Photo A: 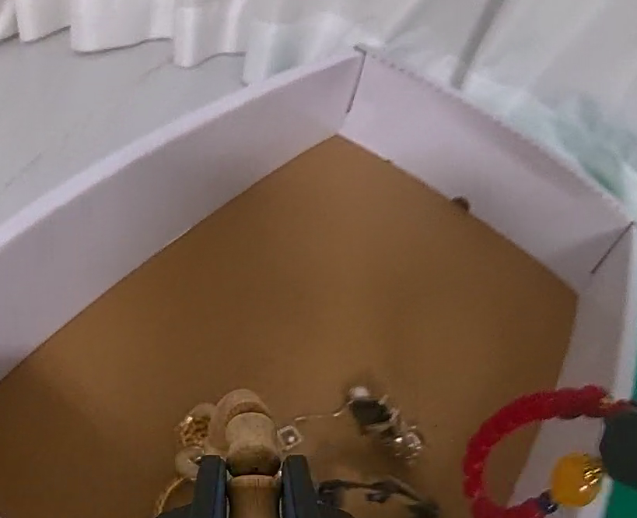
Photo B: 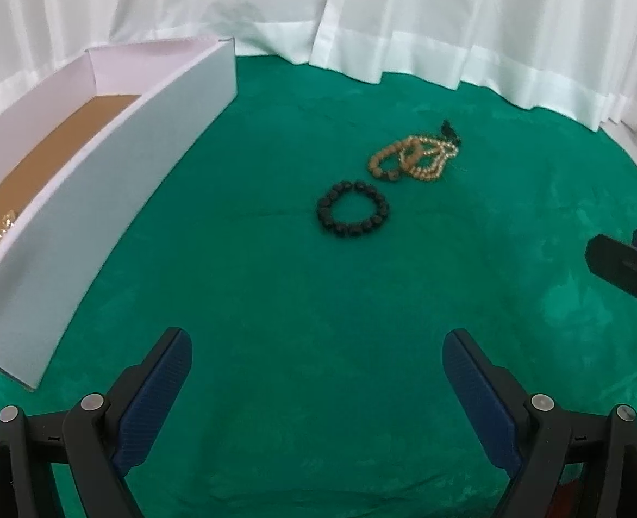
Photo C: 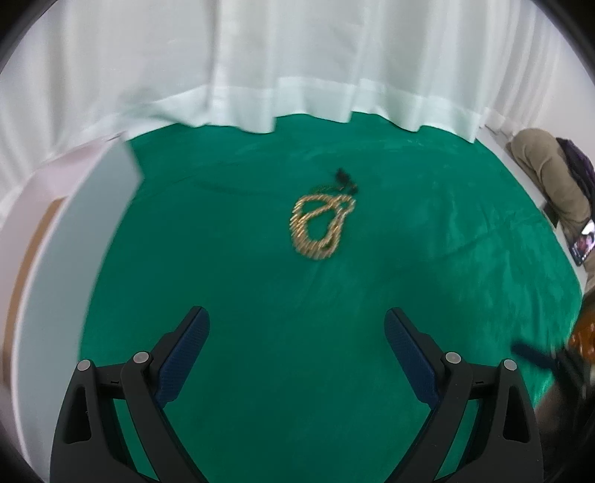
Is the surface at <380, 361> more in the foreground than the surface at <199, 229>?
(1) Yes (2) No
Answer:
1
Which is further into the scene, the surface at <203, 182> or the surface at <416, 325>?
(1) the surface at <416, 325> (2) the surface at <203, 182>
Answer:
2
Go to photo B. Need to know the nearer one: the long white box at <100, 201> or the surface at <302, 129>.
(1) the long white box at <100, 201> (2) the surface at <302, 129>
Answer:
1
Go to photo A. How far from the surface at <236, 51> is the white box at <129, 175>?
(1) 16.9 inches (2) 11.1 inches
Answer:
1
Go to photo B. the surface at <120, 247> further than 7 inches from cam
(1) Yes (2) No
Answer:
1
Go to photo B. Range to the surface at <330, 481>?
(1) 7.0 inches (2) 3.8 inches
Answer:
1
